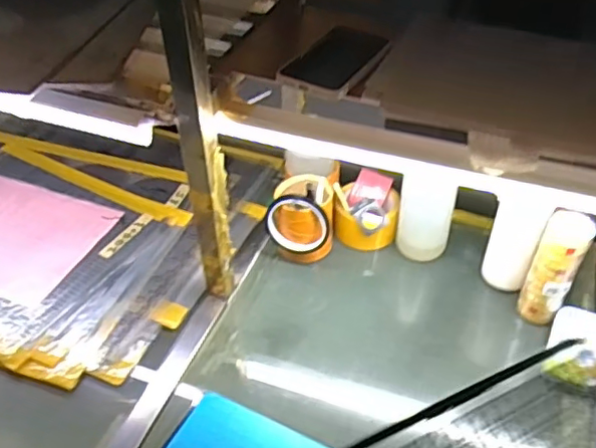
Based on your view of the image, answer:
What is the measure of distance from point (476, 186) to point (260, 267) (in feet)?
1.04

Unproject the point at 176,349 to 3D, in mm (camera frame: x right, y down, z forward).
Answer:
(-155, 159, 759)

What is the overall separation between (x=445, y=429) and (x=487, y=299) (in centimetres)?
44.6

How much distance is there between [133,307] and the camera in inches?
31.56

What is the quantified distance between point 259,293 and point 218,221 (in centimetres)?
15.6

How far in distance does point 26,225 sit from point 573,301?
795 millimetres

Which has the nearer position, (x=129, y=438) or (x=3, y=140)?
(x=129, y=438)

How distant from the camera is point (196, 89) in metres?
0.60

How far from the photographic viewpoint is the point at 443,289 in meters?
0.89

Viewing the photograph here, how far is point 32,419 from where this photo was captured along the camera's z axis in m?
0.71

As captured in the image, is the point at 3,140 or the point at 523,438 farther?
the point at 3,140

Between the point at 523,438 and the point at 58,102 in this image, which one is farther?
the point at 58,102

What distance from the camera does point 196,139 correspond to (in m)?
0.64

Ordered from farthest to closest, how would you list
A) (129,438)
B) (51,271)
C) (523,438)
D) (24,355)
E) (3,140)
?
(3,140), (51,271), (24,355), (129,438), (523,438)

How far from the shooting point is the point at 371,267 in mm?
921

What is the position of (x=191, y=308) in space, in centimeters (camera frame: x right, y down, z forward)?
(-14.4, 11.4, 80.3)

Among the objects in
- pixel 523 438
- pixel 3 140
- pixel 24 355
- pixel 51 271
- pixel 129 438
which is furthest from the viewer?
pixel 3 140

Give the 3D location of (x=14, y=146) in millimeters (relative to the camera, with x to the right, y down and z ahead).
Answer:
(-492, -135, 1033)

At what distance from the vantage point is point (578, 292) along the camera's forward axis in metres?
0.82

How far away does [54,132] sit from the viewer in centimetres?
103.8

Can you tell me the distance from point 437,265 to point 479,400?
42.9 centimetres

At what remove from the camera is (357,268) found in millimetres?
927

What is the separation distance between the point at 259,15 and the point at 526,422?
0.56 meters
